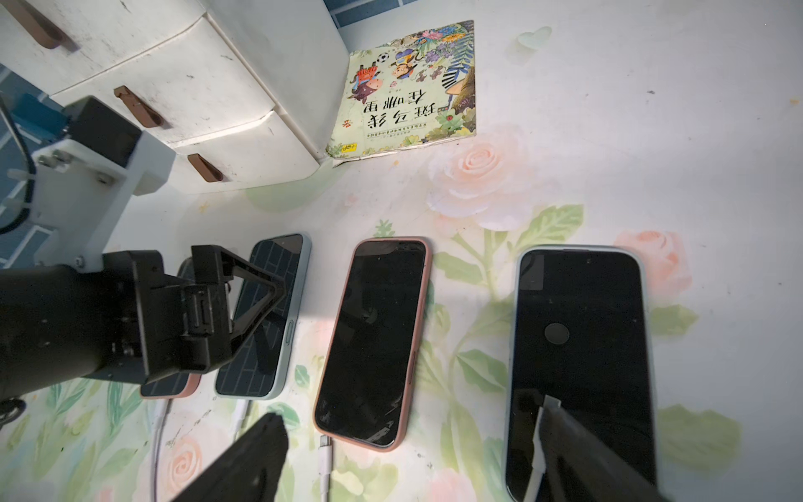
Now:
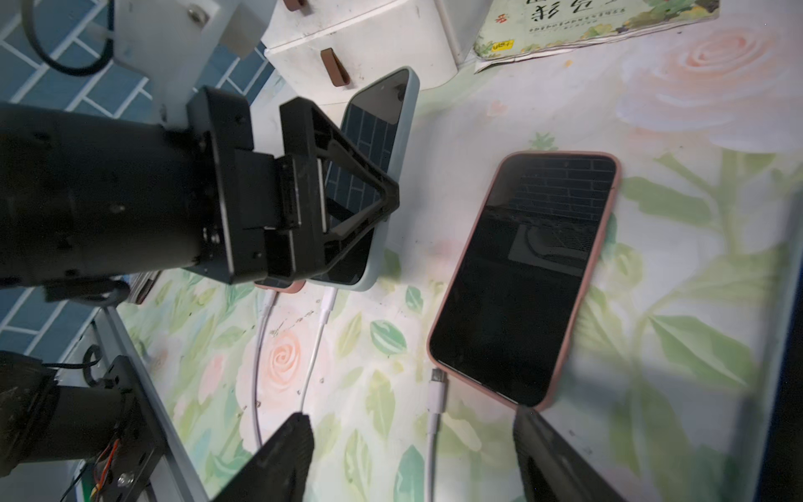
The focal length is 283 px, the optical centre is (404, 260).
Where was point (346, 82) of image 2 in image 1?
[219, 178]
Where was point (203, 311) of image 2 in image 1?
[80, 441]
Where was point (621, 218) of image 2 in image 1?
[436, 284]
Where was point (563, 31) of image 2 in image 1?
[389, 138]
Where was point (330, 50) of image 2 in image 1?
[197, 155]
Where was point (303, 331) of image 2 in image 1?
[202, 433]
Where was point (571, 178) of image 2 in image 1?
[401, 258]
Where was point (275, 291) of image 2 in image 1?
[167, 399]
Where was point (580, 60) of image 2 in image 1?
[404, 160]
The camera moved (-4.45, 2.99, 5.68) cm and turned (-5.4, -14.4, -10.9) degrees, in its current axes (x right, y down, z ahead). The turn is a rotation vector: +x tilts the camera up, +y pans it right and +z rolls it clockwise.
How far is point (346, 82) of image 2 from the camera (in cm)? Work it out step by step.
In image 1: (219, 178)
Lens distortion: small, but non-square pixels can throw off triangulation
Depth ≈ 33.0 cm
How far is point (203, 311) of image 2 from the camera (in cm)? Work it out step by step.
In image 1: (80, 441)
Lens distortion: small, but non-square pixels can throw off triangulation
Depth ≈ 33.5 cm
